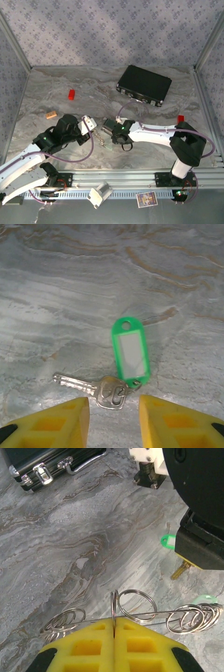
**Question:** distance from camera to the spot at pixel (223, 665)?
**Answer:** Approx. 0.203 metres.

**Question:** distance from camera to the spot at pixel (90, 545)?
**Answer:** Approx. 0.309 metres.

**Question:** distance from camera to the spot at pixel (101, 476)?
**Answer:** Approx. 0.373 metres.

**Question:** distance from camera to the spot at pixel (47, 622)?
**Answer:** Approx. 0.268 metres.

